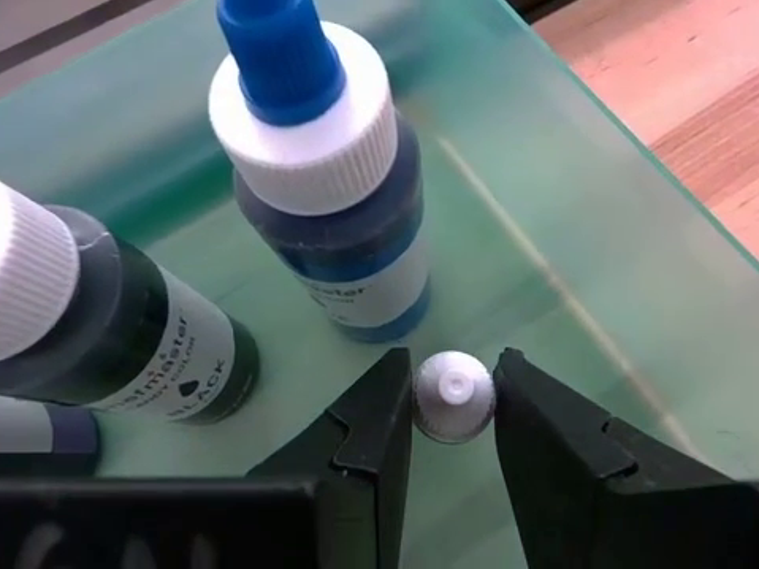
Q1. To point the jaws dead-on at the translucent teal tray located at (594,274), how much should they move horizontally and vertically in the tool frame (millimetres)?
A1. right by 47, then up by 3

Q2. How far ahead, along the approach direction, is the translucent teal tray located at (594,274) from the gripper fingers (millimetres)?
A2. 59

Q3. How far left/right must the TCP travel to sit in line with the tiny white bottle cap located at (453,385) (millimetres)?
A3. left by 2

